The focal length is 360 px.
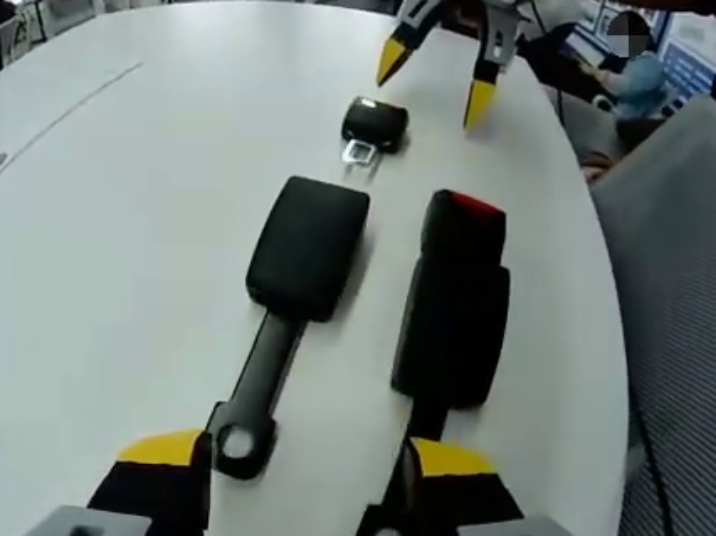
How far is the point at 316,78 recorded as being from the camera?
0.351 m

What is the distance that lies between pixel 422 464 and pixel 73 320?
19.4 cm

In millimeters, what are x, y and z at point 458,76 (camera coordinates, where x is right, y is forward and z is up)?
(145, 422, 257)

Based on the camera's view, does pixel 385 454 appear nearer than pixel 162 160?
Yes

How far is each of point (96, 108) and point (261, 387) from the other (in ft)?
1.190

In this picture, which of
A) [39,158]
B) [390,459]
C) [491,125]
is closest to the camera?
[390,459]

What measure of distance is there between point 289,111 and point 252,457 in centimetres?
28.2

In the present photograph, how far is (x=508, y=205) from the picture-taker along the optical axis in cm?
26.5

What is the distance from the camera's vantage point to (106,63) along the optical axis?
370 mm

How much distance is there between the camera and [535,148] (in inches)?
13.18

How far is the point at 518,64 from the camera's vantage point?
0.539 metres

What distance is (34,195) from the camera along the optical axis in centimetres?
20.2

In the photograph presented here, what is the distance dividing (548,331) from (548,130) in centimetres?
29.6

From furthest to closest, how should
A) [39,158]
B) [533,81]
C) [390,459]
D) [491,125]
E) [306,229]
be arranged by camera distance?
[533,81], [491,125], [39,158], [306,229], [390,459]

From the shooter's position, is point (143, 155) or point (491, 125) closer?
point (143, 155)

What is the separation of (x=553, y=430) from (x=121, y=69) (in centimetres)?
59.2

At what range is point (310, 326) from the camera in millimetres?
180

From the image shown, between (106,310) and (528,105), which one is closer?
(106,310)

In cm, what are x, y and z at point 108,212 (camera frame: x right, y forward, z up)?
(-17.3, 20.3, 4.0)

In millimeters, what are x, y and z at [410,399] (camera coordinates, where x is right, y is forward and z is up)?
(27, 165, -63)

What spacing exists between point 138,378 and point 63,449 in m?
0.060

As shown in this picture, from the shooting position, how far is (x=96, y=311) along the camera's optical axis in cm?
16.0

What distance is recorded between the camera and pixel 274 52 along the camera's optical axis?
393mm
